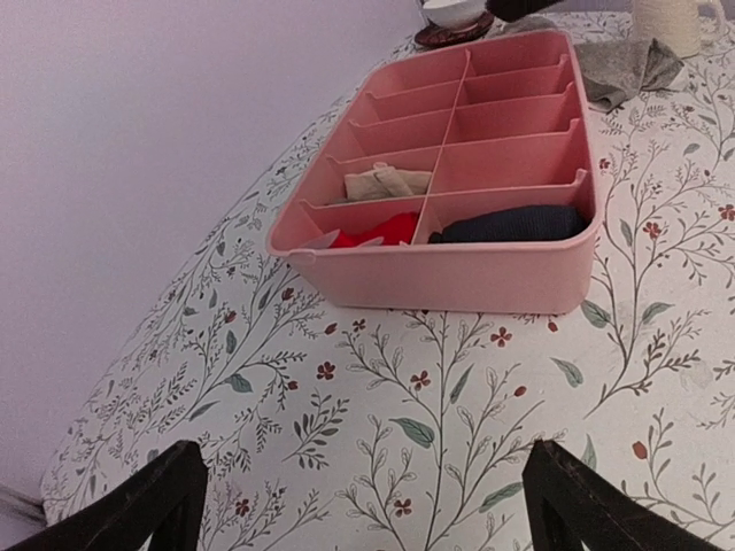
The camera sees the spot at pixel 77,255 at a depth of 40.2 cm.
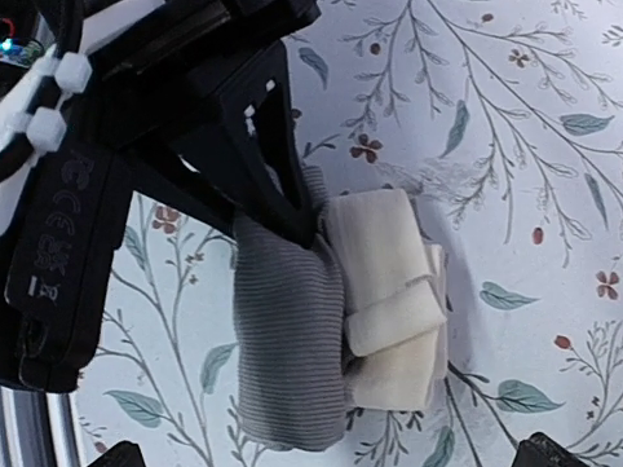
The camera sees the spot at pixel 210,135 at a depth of 11.9 cm.
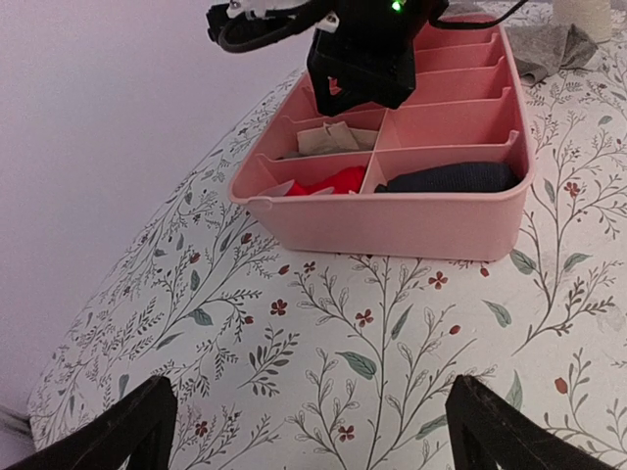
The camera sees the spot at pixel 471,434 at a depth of 7.8 cm.
